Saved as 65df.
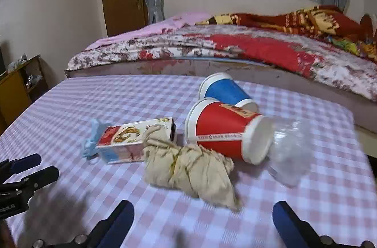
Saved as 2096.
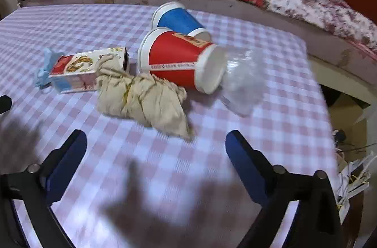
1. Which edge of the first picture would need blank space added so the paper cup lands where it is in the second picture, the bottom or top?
Bottom.
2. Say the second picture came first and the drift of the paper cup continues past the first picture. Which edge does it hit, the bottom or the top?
The bottom.
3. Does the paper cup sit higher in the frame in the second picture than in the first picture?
Yes.
